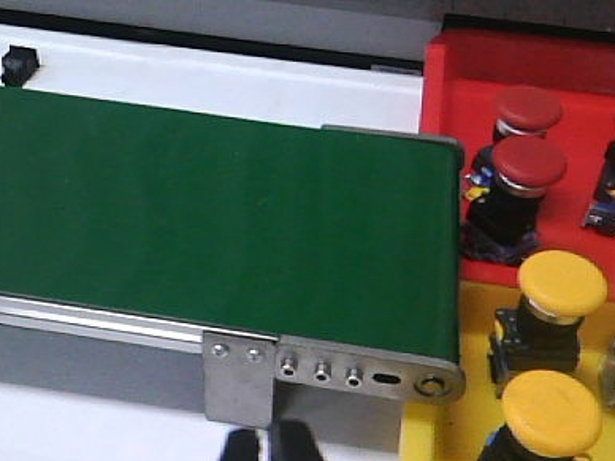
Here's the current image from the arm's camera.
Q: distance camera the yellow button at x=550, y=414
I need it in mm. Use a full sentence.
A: The distance between the lens and the yellow button at x=550, y=414 is 304 millimetres.
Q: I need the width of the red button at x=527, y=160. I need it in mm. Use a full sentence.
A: The red button at x=527, y=160 measures 36 millimetres across.
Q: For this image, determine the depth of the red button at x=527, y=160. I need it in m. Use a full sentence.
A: Looking through the camera, the red button at x=527, y=160 is about 0.405 metres away.
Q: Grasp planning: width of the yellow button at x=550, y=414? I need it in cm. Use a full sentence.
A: The true width of the yellow button at x=550, y=414 is 3.6 centimetres.
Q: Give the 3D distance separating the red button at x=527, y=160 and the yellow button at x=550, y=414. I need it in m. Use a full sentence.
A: The straight-line distance between the red button at x=527, y=160 and the yellow button at x=550, y=414 is 0.153 metres.
